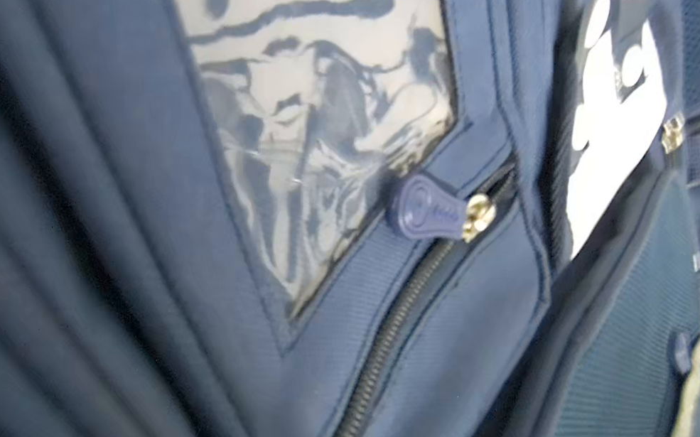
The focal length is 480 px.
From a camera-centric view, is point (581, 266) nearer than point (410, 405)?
No

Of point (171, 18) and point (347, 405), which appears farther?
point (347, 405)

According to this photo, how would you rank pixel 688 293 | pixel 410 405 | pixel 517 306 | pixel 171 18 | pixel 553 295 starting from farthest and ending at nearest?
pixel 688 293 > pixel 553 295 > pixel 517 306 > pixel 410 405 > pixel 171 18

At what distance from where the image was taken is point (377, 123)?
0.346 ft

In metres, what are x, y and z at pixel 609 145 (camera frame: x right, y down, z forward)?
(0.090, -0.023, 0.190)

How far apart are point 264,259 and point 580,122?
12.6 centimetres

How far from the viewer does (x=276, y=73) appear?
8.4 cm

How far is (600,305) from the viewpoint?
0.561 ft

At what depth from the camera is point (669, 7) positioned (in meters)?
0.23

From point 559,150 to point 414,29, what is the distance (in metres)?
0.07

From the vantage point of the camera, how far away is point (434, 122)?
120mm

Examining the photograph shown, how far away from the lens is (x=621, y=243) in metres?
0.19

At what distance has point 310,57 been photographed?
0.09 metres

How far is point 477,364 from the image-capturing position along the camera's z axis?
5.02 inches

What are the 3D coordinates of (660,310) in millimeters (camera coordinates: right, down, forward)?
(124, 37, 217)

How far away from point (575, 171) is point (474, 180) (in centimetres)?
5.4

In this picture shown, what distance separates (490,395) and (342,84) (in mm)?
86

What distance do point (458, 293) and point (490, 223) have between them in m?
0.02

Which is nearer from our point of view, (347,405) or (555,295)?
(347,405)

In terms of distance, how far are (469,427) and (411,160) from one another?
64mm

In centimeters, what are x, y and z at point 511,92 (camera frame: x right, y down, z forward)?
(4.3, -3.2, 14.3)

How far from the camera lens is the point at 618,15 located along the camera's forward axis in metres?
0.19

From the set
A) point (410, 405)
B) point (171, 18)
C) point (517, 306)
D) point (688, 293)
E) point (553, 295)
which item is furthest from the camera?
point (688, 293)
